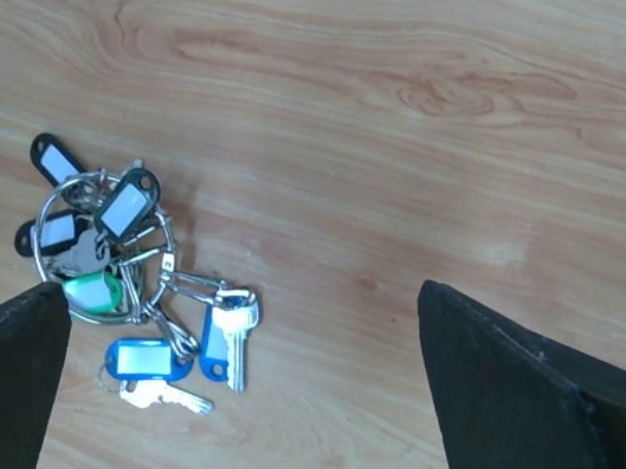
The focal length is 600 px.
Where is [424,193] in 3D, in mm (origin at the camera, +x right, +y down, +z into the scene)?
(54, -21, 305)

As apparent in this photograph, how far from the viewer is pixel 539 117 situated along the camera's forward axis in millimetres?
300

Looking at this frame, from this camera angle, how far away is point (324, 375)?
30.6 cm

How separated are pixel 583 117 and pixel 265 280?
0.569 feet

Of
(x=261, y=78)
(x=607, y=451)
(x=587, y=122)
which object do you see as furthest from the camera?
(x=261, y=78)

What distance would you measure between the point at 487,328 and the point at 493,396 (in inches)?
0.47

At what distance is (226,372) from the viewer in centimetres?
30.9

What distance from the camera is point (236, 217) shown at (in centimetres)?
31.7

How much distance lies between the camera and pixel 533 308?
0.968 ft

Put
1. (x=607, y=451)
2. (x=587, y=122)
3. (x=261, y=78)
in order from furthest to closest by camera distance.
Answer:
(x=261, y=78) → (x=587, y=122) → (x=607, y=451)

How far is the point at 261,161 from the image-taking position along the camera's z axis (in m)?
0.32

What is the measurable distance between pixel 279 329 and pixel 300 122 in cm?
10.9

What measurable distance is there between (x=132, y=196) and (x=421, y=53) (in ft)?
0.54

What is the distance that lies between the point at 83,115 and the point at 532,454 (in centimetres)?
30.7

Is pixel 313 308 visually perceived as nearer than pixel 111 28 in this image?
Yes

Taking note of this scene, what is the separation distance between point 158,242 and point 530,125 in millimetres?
199

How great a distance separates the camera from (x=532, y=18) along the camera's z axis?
303mm

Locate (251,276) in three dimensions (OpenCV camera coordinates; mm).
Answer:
(-33, 22, 314)

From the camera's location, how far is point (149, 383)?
31.6 cm

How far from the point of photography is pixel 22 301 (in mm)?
120

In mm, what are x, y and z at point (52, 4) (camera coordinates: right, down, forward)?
(-157, -138, 339)

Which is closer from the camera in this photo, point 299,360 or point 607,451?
point 607,451

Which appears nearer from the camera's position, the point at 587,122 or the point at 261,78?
the point at 587,122
